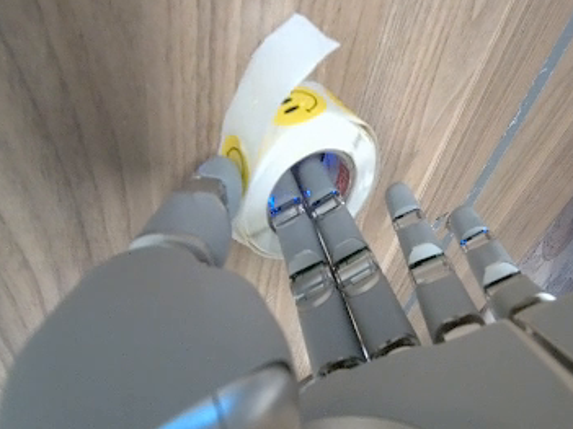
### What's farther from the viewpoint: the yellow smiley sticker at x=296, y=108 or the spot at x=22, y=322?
the spot at x=22, y=322

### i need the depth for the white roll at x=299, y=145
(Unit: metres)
0.138 metres

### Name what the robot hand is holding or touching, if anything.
A roll of smiley face stickers

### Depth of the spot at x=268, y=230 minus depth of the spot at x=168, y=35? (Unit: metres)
0.028 metres

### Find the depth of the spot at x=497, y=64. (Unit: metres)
0.209 metres

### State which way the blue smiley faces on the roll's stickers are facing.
The smiley faces are yellow, not blue.

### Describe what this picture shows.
A grey robotic hand grips a white roll of yellow smiley face stickers, with its loose end sticking out, above a wood-grain surface.

